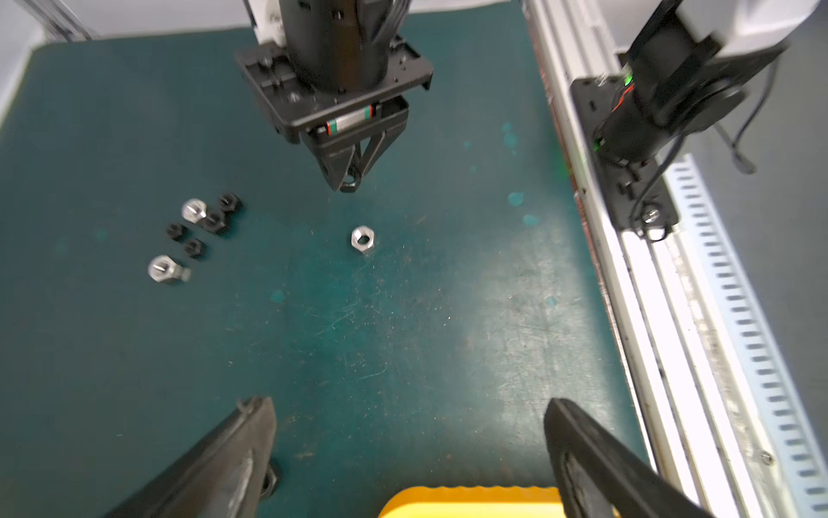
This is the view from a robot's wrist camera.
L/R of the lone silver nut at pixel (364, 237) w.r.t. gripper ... Left.
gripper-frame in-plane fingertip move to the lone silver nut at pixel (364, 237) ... 1.9 inches left, 1.6 inches down.
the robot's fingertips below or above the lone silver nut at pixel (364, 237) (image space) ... Below.
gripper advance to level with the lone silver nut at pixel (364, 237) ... 8.8 inches.
